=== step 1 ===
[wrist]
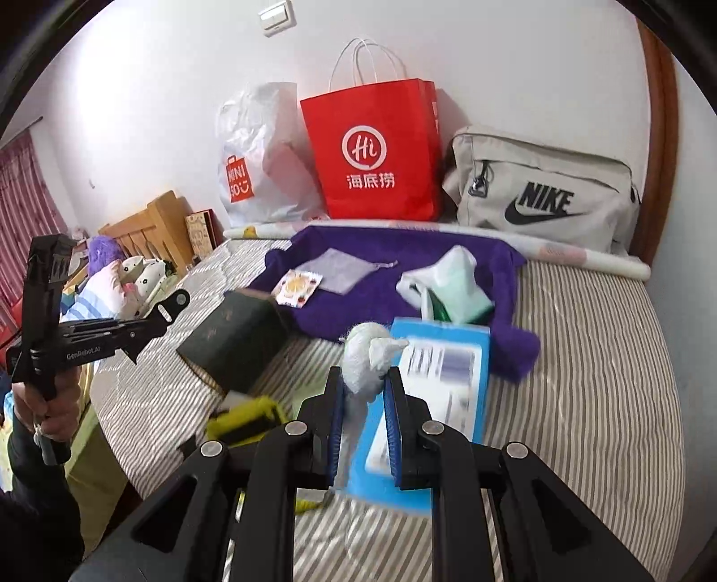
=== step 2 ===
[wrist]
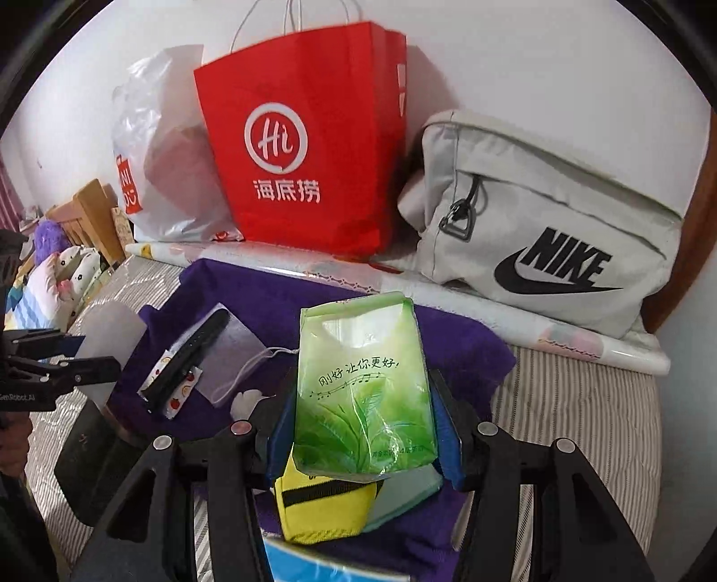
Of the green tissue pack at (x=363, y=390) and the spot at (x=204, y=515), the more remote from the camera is the spot at (x=204, y=515).
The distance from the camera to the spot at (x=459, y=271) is 25.8 centimeters.
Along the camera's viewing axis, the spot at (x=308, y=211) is 30.6 centimeters out.
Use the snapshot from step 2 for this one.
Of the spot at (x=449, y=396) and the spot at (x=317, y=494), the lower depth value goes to the spot at (x=449, y=396).
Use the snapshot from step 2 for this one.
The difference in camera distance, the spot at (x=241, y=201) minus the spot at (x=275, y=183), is 4.4 centimeters.
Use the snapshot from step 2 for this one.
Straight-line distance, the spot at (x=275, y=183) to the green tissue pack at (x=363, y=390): 27.9 centimeters.
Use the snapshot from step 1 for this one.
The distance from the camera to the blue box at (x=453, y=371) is 19.6 centimeters.
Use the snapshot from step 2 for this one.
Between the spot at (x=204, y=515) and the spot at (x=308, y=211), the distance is 33.4 centimeters.
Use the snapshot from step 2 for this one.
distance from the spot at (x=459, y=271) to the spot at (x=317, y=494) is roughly 22.6 centimeters
